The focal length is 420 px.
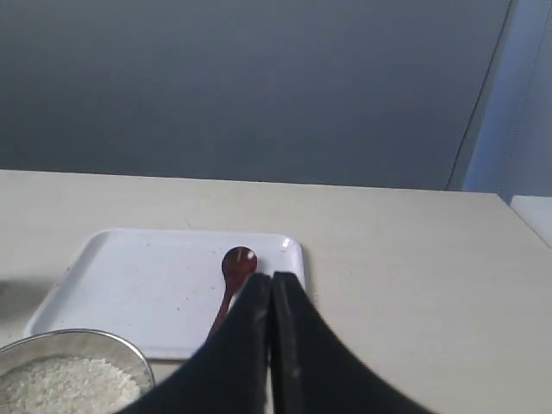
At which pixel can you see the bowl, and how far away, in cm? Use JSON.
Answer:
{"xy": [78, 366], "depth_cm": 32.0}

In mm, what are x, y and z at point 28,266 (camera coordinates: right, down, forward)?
(-282, 87, 490)

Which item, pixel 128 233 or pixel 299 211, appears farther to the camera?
pixel 299 211

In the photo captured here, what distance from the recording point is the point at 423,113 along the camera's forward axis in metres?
0.88

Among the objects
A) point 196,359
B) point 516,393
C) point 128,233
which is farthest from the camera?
point 128,233

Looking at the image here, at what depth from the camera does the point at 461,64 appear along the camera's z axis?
2.753 feet

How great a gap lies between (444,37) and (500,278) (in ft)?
1.63

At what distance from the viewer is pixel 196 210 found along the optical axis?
2.041 ft

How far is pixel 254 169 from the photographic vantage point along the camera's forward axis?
90.7 centimetres

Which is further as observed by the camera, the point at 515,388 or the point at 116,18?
the point at 116,18

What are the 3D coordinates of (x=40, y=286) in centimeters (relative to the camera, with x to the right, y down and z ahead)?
(-25.1, 10.4, 46.0)

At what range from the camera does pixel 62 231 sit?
55.6 cm

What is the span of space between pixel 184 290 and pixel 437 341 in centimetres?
26.5

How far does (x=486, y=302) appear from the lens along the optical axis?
1.566ft

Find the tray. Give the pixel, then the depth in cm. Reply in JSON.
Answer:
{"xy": [147, 285], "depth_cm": 46.7}

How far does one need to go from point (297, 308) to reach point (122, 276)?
1.405 ft

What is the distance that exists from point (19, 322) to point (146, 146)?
0.50m

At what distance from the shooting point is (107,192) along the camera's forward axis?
0.65m

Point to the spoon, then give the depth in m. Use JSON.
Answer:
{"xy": [235, 266], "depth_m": 0.486}

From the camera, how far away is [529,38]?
2.679ft
